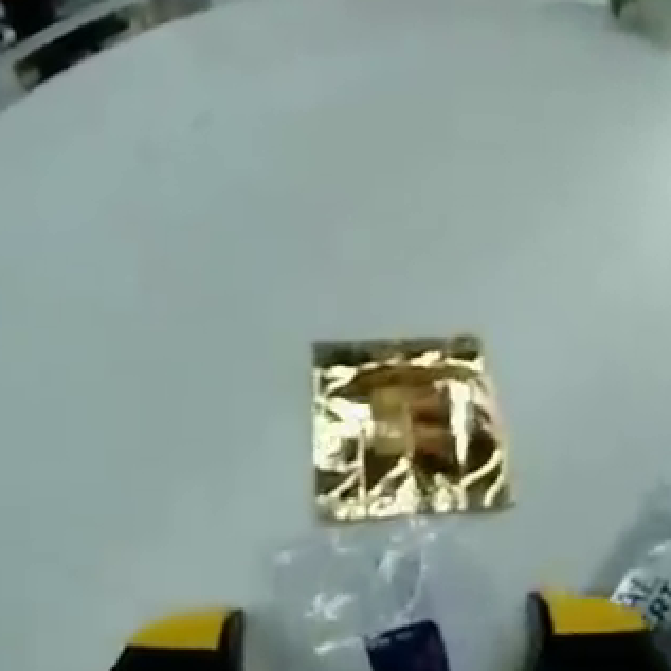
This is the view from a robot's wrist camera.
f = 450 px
Question: depth of the gold foil sachet at (x=409, y=426)
A. 21 cm
B. 11 cm
C. 15 cm
Answer: C.

Question: The gold foil sachet at (x=409, y=426) width?
A. 3 cm
B. 6 cm
Answer: B.

Question: How much distance lies between the gold foil sachet at (x=409, y=426) and the blue label at (x=382, y=655), point to point?
A. 7 cm
B. 4 cm
C. 5 cm
D. 11 cm
Answer: A.

Question: Checking: how far is the blue label at (x=382, y=655) from my camera right now?
A. 18 cm
B. 11 cm
Answer: B.

